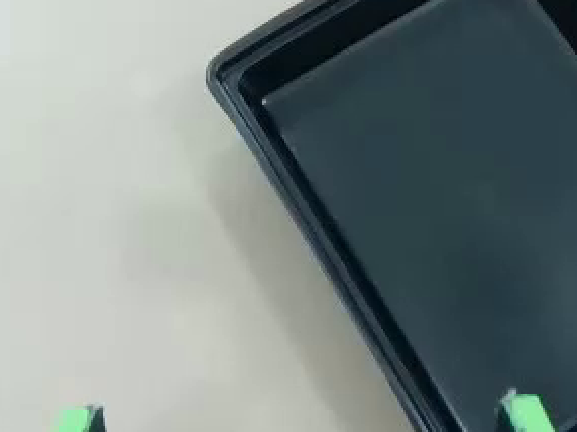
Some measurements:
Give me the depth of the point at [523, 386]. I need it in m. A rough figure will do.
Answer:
It's about 0.24 metres away.
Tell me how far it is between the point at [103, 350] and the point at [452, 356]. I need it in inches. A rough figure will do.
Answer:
It's about 5 inches.
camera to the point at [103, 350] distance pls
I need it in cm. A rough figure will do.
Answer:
It's 27 centimetres away.
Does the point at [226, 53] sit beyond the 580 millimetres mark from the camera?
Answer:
No
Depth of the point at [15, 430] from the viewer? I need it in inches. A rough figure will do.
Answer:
That's 11 inches.
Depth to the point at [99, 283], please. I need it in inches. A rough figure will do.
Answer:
11 inches from the camera.
